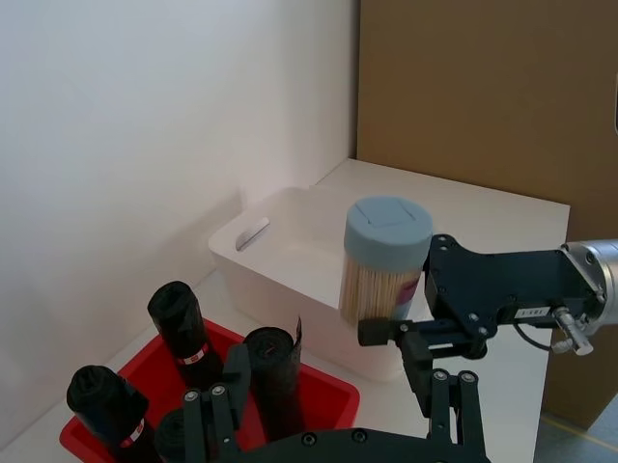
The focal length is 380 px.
* **the spot at 295,87 distance from lens:** 70.5 centimeters
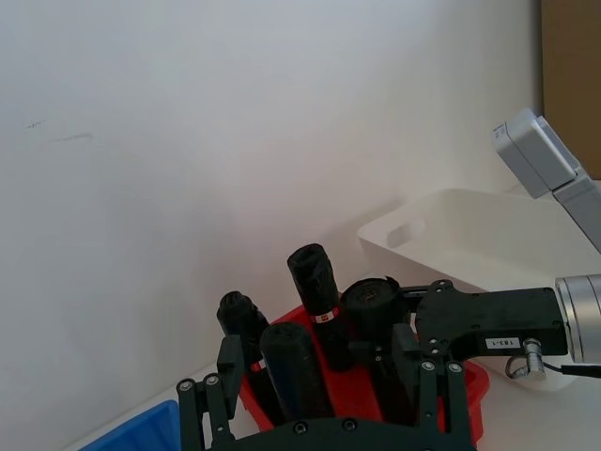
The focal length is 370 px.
* **the spot at 453,54 distance from lens:** 66.2 centimeters
